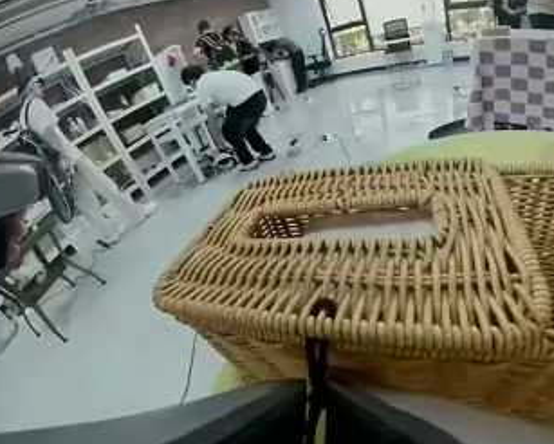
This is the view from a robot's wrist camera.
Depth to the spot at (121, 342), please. about 1.4 m
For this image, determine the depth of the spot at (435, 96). about 2.8 m
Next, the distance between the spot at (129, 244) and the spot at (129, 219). about 0.4 m
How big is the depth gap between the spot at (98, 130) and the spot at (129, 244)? about 0.5 m
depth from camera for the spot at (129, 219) about 2.7 m
